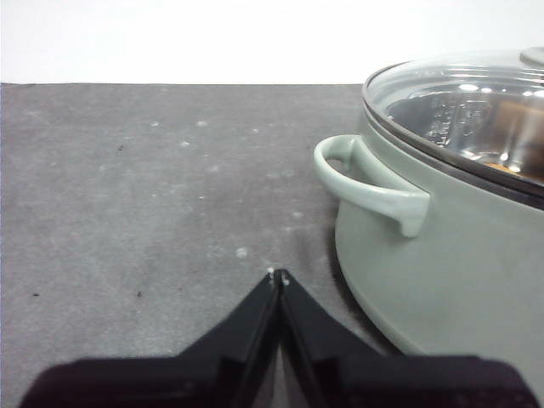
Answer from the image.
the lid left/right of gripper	right
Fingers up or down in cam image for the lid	up
